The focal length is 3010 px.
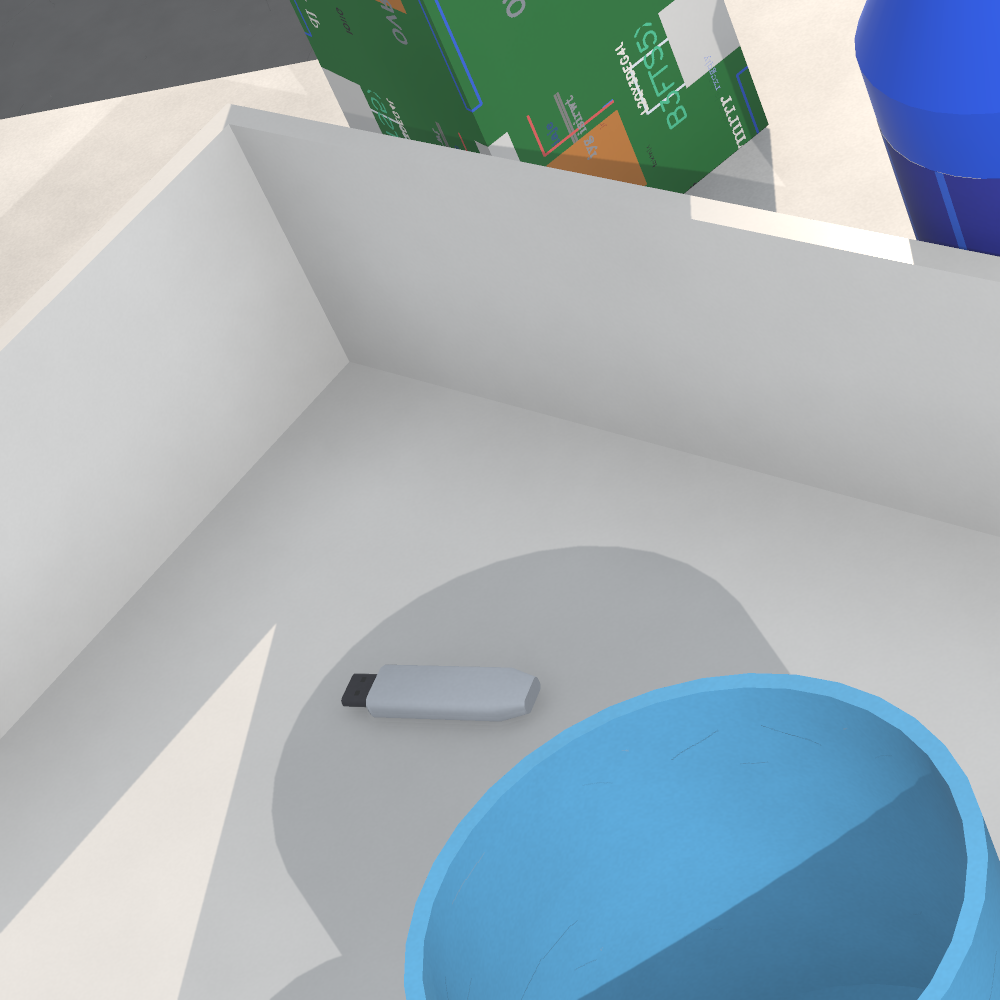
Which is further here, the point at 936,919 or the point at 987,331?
the point at 987,331

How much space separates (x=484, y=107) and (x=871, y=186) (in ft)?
0.306

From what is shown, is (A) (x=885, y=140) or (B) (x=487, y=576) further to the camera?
(B) (x=487, y=576)

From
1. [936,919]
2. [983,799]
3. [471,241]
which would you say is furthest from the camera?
[471,241]

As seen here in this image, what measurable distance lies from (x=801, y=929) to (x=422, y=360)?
216 mm

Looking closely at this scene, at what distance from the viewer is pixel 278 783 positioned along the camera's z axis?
0.614m

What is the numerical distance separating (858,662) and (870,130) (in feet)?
0.574

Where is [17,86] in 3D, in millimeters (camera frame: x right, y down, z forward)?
(-393, -337, 2450)

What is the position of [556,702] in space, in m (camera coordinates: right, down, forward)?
(0.011, 0.041, 0.603)

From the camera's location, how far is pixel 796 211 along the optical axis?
696 mm

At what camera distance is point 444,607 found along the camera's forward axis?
25.01 inches

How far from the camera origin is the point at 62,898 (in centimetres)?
61.2

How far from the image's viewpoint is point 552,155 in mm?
687

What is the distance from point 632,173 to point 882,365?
5.66 inches

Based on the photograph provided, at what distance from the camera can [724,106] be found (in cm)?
71.3

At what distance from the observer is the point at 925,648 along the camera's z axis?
57.8cm

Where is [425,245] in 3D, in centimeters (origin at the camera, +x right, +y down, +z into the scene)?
(-1.6, -5.5, 65.0)

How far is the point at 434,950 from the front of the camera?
0.459m

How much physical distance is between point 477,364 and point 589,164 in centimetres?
5.8

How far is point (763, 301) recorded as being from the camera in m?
0.585

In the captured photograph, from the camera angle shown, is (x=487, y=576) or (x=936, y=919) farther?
(x=487, y=576)

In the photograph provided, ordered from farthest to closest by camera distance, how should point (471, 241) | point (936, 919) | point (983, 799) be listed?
point (471, 241), point (983, 799), point (936, 919)

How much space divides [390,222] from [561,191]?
0.062 meters
